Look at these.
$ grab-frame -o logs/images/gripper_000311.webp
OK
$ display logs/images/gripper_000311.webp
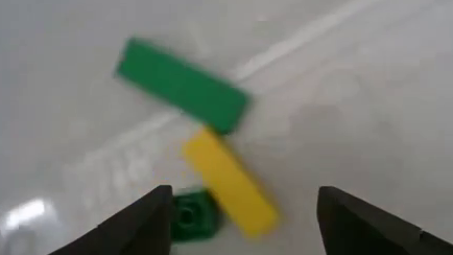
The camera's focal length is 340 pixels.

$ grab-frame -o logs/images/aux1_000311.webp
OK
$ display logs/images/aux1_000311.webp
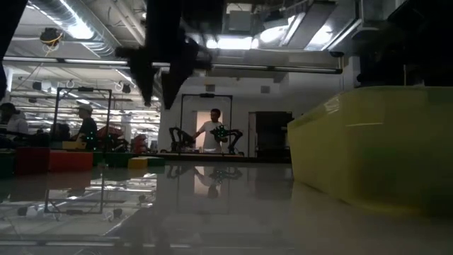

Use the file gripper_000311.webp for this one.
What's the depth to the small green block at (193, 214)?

21.6 centimeters

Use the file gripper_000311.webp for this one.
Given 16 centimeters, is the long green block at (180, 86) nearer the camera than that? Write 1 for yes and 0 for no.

0

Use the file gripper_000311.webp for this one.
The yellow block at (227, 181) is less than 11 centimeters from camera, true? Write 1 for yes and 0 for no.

0

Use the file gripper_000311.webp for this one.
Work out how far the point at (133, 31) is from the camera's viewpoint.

24.8 centimeters

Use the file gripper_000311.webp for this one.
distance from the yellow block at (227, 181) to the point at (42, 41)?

19.0 centimeters

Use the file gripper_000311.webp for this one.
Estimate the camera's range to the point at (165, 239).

9.2 centimeters

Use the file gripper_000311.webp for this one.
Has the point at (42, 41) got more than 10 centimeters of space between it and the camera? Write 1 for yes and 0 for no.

1

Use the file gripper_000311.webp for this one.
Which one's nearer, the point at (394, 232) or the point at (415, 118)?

The point at (394, 232)

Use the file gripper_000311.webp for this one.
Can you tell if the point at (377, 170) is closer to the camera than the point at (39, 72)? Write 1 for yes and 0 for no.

1

